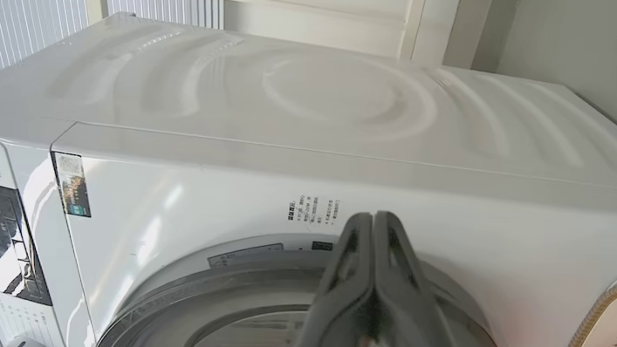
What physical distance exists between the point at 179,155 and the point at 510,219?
32.2cm

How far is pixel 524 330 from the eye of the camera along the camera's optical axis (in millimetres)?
482

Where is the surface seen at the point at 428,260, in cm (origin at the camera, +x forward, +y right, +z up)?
(43.3, 12.4, -9.0)

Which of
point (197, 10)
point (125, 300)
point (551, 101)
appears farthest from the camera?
point (197, 10)

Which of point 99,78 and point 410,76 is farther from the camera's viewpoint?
point 410,76

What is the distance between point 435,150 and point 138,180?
0.30 m

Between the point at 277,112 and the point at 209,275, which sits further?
the point at 277,112

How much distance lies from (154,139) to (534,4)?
2.890 ft

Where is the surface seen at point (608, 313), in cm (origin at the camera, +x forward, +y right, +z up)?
(44.0, 33.3, -15.7)

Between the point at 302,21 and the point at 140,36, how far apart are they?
62.3cm

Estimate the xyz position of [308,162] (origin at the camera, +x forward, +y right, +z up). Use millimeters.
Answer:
(417, 1, 11)

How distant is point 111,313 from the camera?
0.50m

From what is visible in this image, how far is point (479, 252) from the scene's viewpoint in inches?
16.71

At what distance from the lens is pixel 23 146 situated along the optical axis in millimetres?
398

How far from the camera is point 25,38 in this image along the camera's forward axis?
4.107 ft

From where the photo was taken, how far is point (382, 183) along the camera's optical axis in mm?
397

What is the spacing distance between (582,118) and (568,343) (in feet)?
1.06

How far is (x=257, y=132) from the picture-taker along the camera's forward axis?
17.96 inches

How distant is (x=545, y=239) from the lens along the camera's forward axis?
411 mm

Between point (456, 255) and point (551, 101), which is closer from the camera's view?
point (456, 255)

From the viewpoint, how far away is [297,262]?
0.40 metres

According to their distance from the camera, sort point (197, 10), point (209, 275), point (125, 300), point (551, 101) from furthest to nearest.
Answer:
1. point (197, 10)
2. point (551, 101)
3. point (125, 300)
4. point (209, 275)

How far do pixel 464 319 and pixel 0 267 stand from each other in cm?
48.8
